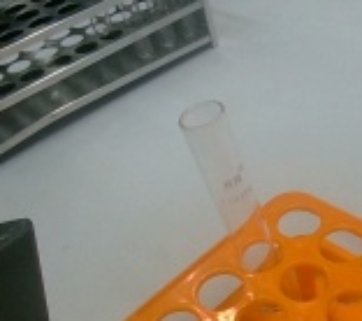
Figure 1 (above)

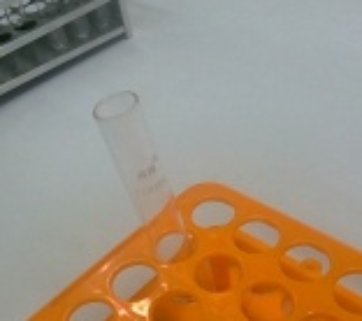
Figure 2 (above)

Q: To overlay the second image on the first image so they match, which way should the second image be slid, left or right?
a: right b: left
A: a
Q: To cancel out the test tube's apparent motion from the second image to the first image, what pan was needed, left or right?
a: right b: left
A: a
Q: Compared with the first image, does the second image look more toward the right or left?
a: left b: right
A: b
